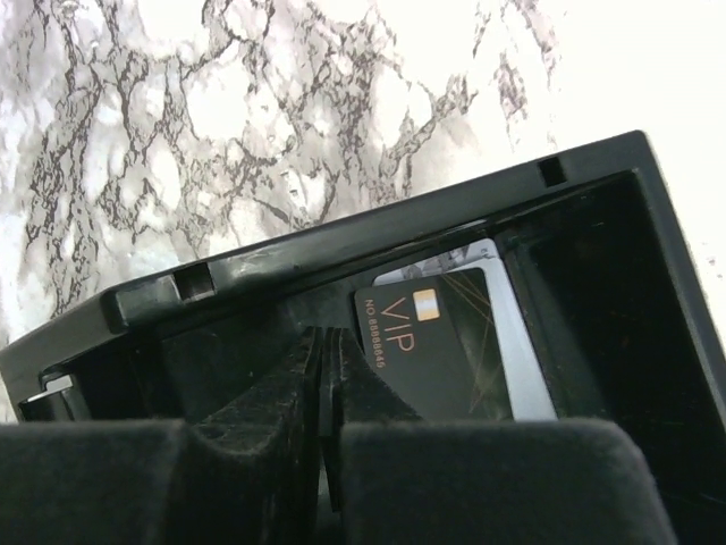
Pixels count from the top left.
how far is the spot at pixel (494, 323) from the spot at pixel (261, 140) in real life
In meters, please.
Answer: It's about 0.116 meters.
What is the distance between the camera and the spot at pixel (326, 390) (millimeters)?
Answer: The camera is 96 millimeters from the spot at pixel (326, 390).
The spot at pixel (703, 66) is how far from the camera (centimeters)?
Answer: It's 25.1 centimeters away.
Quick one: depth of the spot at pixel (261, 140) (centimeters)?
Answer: Maybe 18.5 centimeters.
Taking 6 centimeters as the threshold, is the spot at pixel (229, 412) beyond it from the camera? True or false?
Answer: True
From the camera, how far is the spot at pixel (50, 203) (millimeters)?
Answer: Its depth is about 163 millimeters.
